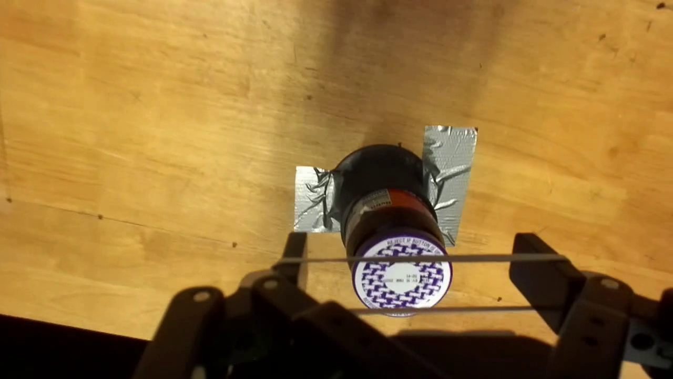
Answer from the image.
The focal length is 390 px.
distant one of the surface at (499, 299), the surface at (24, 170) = The surface at (499, 299)
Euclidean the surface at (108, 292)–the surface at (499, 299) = 42.7 centimetres
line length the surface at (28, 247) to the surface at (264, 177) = 25.8 centimetres
